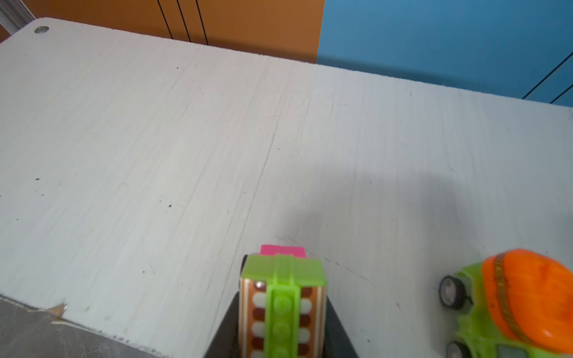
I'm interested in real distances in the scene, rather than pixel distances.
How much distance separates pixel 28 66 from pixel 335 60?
368mm

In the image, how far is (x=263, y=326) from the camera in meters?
0.06

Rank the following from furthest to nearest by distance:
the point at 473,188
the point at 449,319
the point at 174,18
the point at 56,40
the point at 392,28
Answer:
the point at 174,18 > the point at 392,28 > the point at 56,40 > the point at 473,188 > the point at 449,319

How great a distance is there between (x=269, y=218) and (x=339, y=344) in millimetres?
69

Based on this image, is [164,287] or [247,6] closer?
[164,287]

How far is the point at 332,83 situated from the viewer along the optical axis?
18.0 cm

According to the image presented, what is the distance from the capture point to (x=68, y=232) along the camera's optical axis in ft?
0.40

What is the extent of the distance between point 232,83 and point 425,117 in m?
0.14

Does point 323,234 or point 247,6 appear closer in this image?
point 323,234

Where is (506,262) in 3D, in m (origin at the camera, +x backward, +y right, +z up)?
(-0.089, 0.081, -0.029)

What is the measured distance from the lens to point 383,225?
0.419ft

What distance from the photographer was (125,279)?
0.11 metres

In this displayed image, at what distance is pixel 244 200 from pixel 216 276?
4.0 centimetres

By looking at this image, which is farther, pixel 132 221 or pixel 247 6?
pixel 247 6

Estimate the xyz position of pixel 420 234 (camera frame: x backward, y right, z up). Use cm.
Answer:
(-12.6, 7.1, -2.7)

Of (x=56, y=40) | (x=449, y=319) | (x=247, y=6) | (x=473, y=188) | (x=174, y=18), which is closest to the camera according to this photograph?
(x=449, y=319)

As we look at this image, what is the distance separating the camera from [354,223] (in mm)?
128

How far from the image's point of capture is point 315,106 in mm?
168

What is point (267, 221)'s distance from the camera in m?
0.13

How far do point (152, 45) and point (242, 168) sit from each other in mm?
150

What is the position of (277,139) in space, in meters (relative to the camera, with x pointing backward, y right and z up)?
(-0.154, -0.006, 0.025)

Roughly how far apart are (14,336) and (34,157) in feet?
1.55

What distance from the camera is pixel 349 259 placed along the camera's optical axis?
11.9 centimetres
